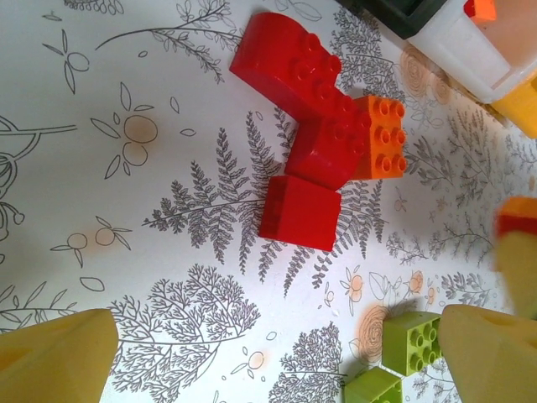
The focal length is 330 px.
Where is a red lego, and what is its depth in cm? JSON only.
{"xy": [300, 213], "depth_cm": 15.9}
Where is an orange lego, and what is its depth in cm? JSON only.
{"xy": [383, 161], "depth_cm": 18.4}
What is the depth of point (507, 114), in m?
0.285
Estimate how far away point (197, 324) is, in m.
0.144
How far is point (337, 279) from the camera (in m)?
0.198
